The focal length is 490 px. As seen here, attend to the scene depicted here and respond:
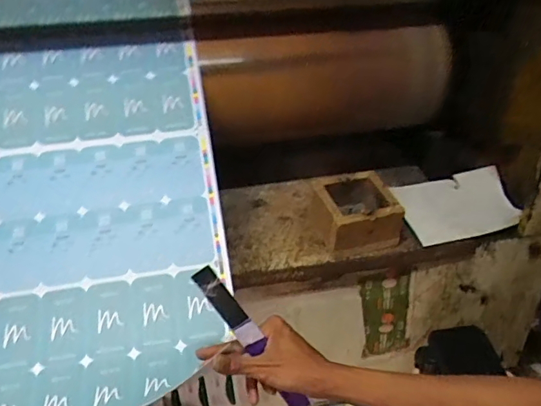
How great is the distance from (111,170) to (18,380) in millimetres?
285

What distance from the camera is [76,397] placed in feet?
1.75

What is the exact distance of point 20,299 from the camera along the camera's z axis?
601 millimetres

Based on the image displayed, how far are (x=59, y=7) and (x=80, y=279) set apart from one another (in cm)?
40.6

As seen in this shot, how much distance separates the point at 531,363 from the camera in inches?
46.76

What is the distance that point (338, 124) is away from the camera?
3.170 feet

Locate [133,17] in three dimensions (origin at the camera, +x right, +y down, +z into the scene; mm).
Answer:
(-210, -283, 746)

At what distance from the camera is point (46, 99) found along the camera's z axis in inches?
27.62

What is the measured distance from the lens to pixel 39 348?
57.2 cm

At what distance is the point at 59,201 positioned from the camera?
2.120ft

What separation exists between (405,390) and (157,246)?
1.135 feet

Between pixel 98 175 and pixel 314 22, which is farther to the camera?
pixel 314 22

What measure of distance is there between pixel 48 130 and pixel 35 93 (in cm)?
5.9

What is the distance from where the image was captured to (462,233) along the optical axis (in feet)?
2.84

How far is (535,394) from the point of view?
1.398ft

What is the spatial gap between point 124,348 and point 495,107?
2.567 feet

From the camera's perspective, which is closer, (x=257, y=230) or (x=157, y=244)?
(x=157, y=244)

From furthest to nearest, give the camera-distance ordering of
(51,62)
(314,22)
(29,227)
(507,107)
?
(507,107)
(314,22)
(51,62)
(29,227)

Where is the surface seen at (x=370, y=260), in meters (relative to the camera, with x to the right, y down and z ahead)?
(0.169, 0.098, 0.839)

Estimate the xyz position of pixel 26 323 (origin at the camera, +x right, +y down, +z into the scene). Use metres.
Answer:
(-0.297, 0.147, 0.587)

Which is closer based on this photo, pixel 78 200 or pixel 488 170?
pixel 78 200

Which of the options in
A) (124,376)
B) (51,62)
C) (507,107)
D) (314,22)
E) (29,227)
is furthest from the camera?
(507,107)

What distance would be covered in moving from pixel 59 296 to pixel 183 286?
15.4cm
